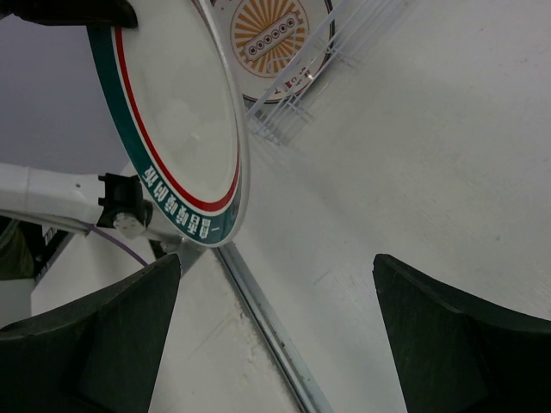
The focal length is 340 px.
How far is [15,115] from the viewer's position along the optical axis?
0.661 metres

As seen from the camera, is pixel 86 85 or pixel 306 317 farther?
pixel 86 85

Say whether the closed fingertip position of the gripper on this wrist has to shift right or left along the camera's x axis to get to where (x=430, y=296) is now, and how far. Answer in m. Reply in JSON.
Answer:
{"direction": "right", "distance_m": 0.044}

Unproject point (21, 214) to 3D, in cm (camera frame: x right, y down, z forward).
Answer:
(-37.4, 0.8, 48.4)

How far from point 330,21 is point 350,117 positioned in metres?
0.155

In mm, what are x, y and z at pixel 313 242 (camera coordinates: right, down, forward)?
(48, 47, 475)

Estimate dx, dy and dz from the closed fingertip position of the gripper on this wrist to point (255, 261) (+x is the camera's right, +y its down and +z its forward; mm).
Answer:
(-36, 58, 377)

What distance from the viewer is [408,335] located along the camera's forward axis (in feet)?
0.359

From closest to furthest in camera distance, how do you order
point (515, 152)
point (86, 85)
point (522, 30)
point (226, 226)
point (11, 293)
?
point (226, 226) → point (515, 152) → point (522, 30) → point (86, 85) → point (11, 293)

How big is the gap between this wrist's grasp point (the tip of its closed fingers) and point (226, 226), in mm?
67

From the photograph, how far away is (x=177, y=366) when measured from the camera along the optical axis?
21.56 inches

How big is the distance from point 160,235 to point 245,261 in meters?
0.174

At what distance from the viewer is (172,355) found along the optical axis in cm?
56.1

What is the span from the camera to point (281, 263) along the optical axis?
495 mm

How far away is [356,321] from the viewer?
1.333 ft

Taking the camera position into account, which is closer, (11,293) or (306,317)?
(306,317)

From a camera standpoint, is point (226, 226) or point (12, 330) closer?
point (12, 330)

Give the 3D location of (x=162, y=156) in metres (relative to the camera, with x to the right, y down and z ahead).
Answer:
(-0.097, -0.043, 0.278)

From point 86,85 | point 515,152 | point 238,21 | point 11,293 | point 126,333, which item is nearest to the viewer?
point 126,333

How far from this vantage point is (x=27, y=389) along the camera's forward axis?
6.0cm

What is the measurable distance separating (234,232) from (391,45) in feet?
1.433

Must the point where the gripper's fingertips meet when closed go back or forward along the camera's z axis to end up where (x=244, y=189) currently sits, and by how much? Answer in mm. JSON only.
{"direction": "forward", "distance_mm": 25}

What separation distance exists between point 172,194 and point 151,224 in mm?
329

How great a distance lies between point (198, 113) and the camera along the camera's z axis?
223mm

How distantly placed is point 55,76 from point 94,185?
0.308 m

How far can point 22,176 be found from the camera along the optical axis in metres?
0.453

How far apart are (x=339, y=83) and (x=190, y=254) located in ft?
1.261
